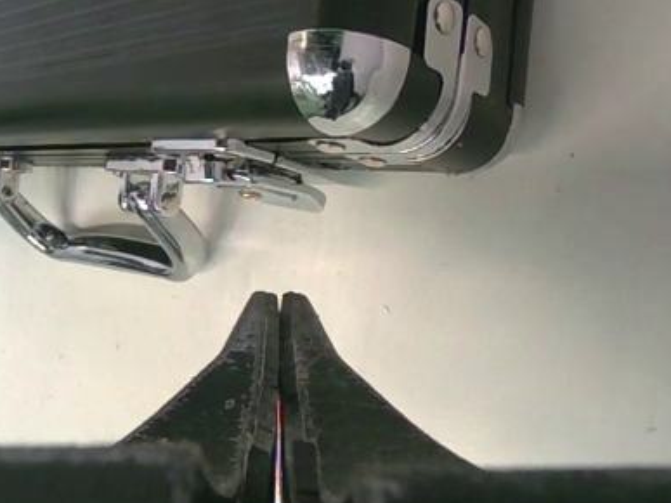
the surface at (x=404, y=399) depth (inches): 7.4
the surface at (x=174, y=156) depth (from camera) (inches): 7.1
line length the surface at (x=316, y=415) to the surface at (x=210, y=269) (inches): 6.1
the surface at (x=210, y=269) depth value (inches): 9.3
farther object (the surface at (x=441, y=285) | the surface at (x=389, y=424)): surface at (x=441, y=285)
depth at the surface at (x=300, y=179) (inches): 7.5
distance between the surface at (x=404, y=399) and the surface at (x=174, y=156) (inches): 3.2
